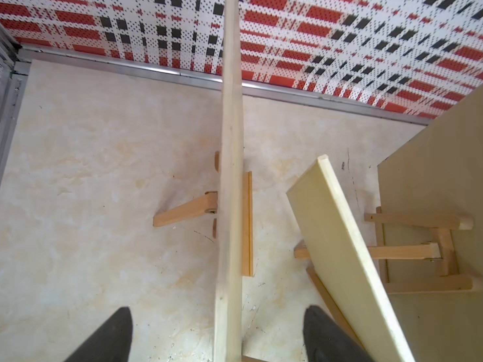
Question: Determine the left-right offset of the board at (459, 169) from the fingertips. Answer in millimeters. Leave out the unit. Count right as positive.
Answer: 322

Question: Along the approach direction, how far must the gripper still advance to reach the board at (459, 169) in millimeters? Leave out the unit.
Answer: 213

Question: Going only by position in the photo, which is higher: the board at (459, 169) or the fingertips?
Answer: the board at (459, 169)

